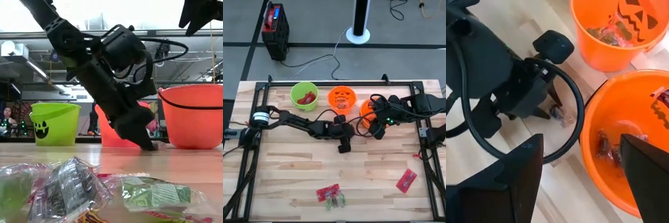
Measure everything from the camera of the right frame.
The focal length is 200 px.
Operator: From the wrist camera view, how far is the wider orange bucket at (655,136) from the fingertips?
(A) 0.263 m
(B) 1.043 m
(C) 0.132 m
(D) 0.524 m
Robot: A
